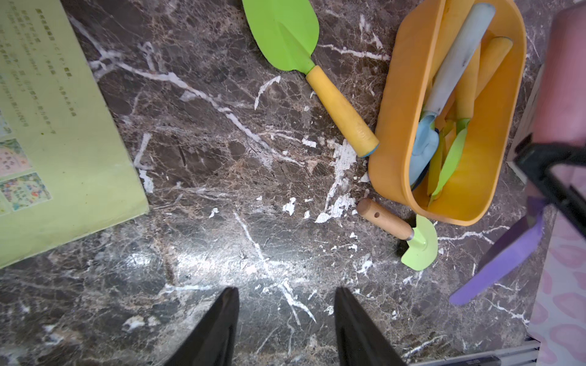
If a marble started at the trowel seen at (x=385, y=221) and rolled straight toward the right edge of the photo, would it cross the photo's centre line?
no
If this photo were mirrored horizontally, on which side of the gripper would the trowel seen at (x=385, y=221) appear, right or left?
left
